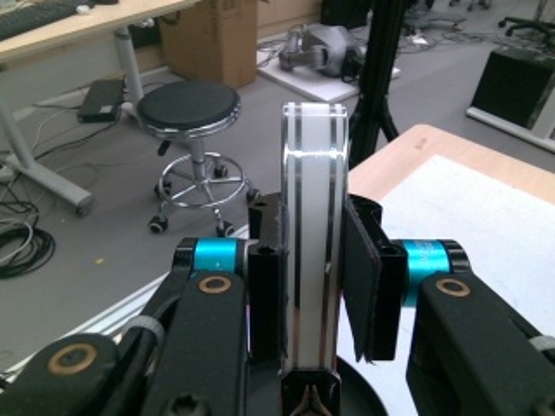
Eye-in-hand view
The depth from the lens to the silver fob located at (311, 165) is 9 cm.
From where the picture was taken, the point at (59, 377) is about 5 cm away.
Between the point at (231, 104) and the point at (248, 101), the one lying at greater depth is the point at (248, 101).
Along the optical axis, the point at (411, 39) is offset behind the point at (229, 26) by 87 cm.
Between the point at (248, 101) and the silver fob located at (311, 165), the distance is 216 cm.
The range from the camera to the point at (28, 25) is 106 cm.
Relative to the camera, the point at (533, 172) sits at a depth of 62 cm.
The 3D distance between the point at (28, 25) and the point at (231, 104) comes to 61 cm.
